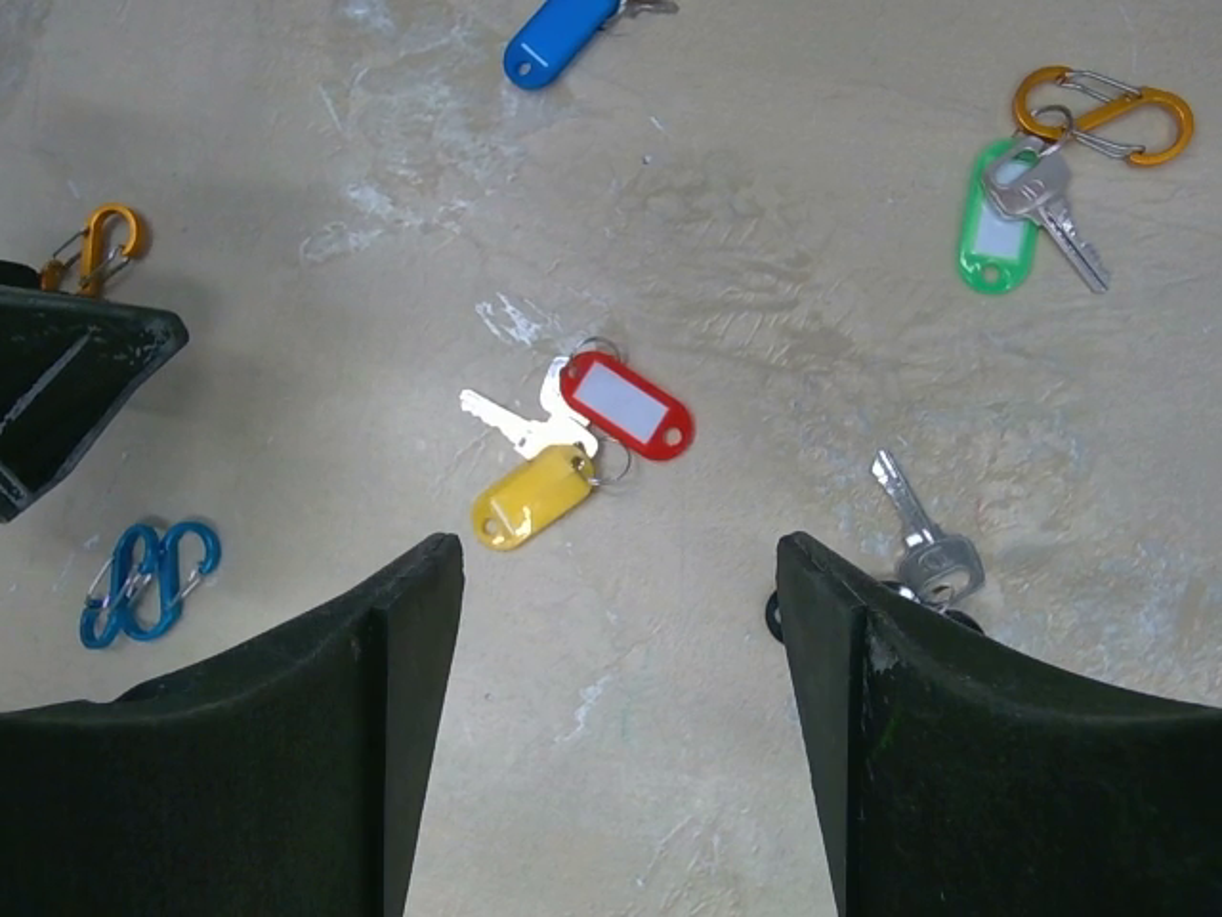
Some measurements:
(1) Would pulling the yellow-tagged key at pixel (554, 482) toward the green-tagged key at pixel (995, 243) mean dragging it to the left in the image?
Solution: no
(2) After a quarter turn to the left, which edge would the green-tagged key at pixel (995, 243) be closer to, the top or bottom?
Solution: top
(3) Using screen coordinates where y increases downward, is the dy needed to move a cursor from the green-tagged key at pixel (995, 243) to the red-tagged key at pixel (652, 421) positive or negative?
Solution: positive
